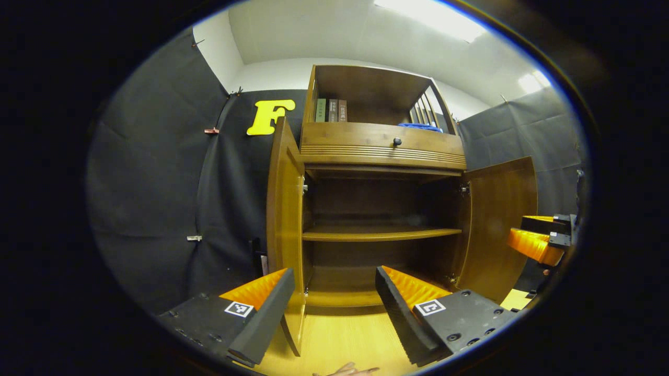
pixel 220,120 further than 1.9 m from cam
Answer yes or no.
no
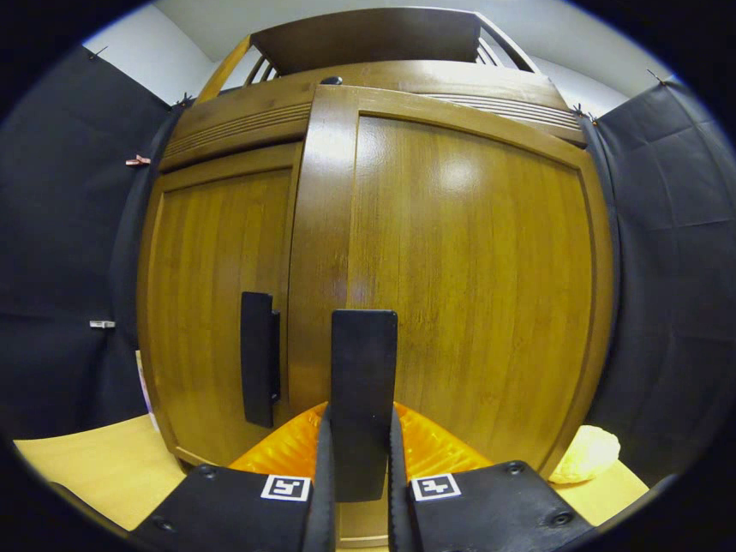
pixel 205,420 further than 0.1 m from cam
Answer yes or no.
yes
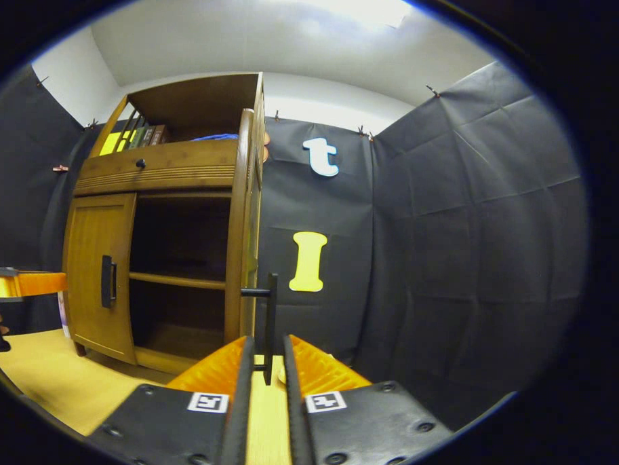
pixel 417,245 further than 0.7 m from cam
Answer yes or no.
yes
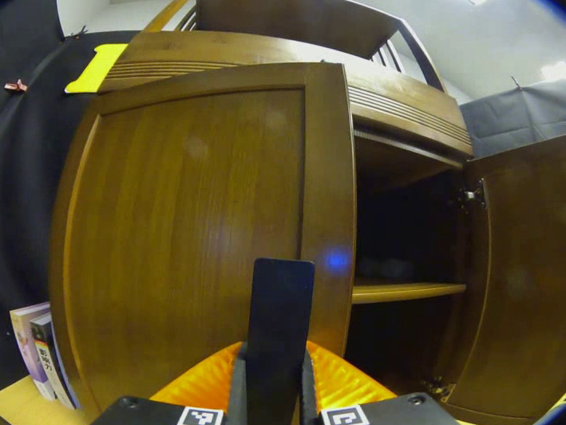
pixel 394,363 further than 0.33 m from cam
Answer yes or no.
yes
